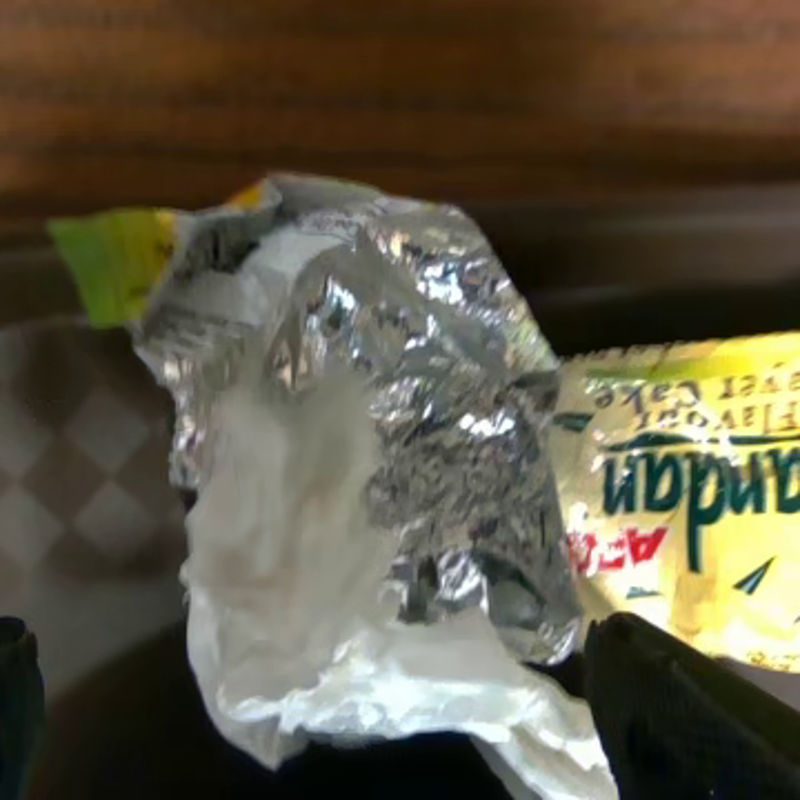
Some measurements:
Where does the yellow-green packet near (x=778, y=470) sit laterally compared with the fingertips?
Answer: right: 79 millimetres
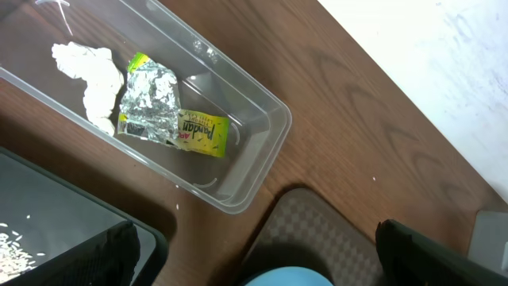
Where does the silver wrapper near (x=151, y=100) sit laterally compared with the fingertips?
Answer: left: 118 millimetres
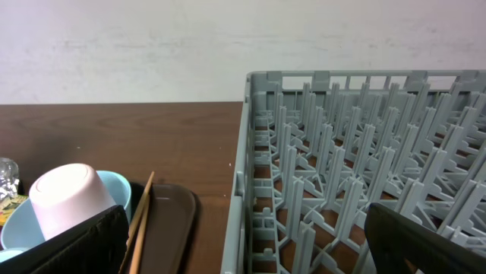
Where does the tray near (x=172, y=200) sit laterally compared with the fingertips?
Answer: left: 93 millimetres
